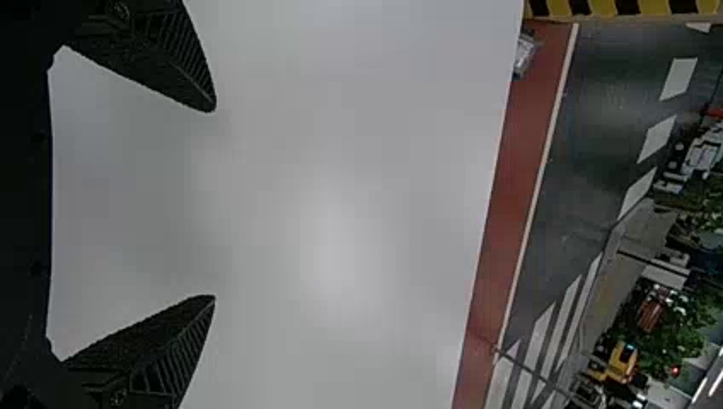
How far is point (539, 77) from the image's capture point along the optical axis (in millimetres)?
2341

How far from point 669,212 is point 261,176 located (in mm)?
10151

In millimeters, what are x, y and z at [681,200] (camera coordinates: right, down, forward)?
(6316, -55, 7226)

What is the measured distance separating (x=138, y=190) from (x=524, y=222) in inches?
121.41

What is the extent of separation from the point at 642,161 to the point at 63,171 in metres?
7.017

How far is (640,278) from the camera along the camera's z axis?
951.3cm

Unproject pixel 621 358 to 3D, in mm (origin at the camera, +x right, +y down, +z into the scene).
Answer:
(5439, 3266, 7651)

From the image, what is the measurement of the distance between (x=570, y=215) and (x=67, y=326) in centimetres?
425.8

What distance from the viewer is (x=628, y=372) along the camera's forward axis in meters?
7.456

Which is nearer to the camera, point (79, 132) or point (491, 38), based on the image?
point (79, 132)

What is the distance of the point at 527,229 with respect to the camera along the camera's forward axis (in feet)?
9.876

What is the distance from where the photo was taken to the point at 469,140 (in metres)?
0.460

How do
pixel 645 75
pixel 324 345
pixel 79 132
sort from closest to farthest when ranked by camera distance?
pixel 79 132 → pixel 324 345 → pixel 645 75

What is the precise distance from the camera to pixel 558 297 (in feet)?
15.048

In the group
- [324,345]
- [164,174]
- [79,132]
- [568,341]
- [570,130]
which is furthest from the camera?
[568,341]

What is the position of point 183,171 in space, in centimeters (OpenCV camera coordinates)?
(-11.6, -2.1, 23.8)

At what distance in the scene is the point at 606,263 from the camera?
19.870ft

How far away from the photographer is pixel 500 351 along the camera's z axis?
3363 millimetres

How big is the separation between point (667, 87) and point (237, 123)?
6796mm

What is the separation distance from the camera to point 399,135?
0.371 meters

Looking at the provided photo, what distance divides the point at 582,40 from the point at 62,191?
3.213 metres

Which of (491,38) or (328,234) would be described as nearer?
(328,234)

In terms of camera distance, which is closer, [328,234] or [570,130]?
[328,234]
